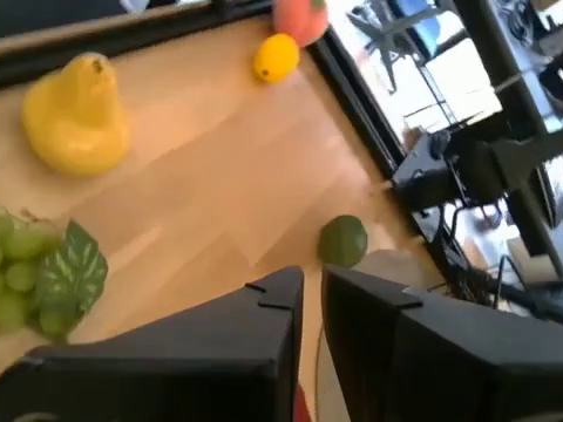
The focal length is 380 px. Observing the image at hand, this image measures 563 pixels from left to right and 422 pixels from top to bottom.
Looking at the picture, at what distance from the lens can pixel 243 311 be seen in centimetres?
6.4

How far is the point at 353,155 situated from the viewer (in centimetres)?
60.7

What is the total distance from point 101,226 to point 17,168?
72mm

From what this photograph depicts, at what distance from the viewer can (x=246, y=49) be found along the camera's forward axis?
0.490 meters

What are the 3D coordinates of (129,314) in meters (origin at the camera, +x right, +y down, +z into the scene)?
(-0.121, 0.083, 0.297)

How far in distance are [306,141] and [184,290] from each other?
0.927 ft

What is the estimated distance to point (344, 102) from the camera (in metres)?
0.609

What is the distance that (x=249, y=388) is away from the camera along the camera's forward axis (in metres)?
0.036

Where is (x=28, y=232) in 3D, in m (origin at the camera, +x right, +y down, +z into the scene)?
(-0.148, 0.013, 0.216)

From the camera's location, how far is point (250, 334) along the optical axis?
0.051 m

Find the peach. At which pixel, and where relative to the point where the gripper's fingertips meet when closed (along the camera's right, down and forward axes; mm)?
(300, 18), offset (16, -258, 359)

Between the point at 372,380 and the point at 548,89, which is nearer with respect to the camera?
the point at 372,380

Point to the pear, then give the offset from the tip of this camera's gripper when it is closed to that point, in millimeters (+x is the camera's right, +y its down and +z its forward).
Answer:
[74, 111], offset (-147, -87, 141)

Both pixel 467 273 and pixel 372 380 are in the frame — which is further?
pixel 467 273

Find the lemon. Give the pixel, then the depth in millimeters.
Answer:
[276,58], 457 millimeters

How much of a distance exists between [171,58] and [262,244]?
0.726 feet

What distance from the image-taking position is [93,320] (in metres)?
0.277

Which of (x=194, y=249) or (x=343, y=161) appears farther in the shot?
(x=343, y=161)

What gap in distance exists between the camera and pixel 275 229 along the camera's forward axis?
441 millimetres

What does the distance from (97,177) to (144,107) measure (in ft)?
0.295

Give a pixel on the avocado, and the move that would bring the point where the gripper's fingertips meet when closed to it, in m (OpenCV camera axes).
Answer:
(341, 239), offset (0.064, 0.014, 0.341)
